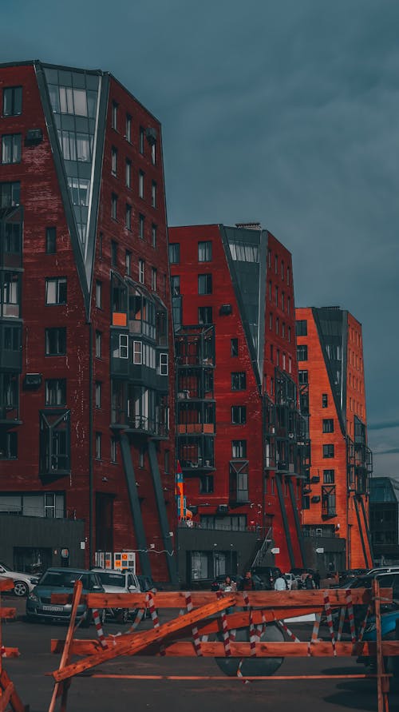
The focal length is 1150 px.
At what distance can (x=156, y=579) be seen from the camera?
76.9 m

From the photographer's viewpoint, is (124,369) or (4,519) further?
(124,369)

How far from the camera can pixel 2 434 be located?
70.2 meters

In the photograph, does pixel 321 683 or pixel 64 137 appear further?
pixel 64 137

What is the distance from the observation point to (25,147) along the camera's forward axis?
71.2 meters

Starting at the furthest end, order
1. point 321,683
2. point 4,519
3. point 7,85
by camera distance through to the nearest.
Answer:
point 7,85
point 4,519
point 321,683

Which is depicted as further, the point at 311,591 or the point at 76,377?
the point at 76,377

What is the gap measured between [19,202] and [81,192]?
12.8 ft

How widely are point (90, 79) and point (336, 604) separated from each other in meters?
64.4

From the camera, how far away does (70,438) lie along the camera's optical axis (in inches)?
2739

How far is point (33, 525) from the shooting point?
208 feet

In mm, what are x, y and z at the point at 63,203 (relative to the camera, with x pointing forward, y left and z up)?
(70312, 8308, 9307)

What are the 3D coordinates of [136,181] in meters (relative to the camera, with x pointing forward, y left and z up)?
(79.75, 4.39, 12.05)

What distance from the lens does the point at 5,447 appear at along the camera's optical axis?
7019 centimetres

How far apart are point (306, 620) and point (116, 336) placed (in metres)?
34.9

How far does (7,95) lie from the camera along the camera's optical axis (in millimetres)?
72250

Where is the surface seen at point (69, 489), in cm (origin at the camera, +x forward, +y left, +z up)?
(6900, 782, -799)

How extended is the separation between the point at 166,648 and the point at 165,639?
0.10m

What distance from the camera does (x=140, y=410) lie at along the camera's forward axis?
7644cm

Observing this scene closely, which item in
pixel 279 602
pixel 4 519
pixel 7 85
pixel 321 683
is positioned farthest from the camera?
pixel 7 85

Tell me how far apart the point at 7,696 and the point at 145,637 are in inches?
64.3

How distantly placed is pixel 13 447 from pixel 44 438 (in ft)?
7.15

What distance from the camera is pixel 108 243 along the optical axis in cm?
7362
